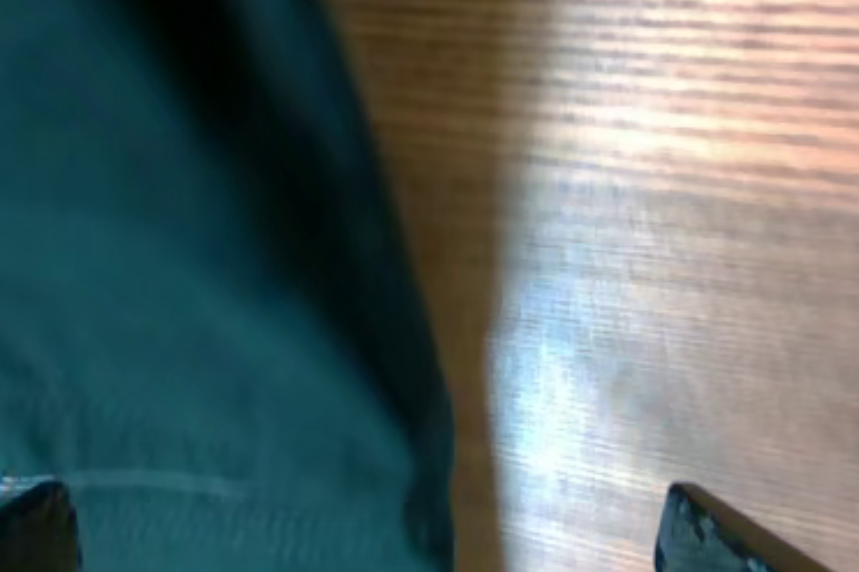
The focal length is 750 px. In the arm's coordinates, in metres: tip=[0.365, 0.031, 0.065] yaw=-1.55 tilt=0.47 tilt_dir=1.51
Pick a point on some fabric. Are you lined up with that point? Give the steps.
Fabric: pixel (19, 265)
Where the gripper would land: (532, 288)
Offset right in the picture ≈ -0.129 m
Offset up in the picture ≈ -0.014 m (as if seen from straight overhead; perspective puts the point's pixel above the landing spot)
Picture right, in the arm's axes = (cos(yaw), sin(yaw)) = (cos(-1.55), sin(-1.55)) = (0.021, -1.000)
Picture up, in the arm's axes = (-sin(yaw), cos(yaw)) = (1.000, 0.021)
Move = offset right × picture right + offset up × picture up = -0.129 × (0.021, -1.000) + (-0.014) × (1.000, 0.021) = (-0.017, 0.129) m
New position = tip + move = (0.365, 0.031) + (-0.017, 0.129) = (0.348, 0.160) m
Distance to move = √((-0.017)² + 0.129²) = 0.130 m
Lined up (within 0.02 m)? 0.130 ≥ 0.02, so no
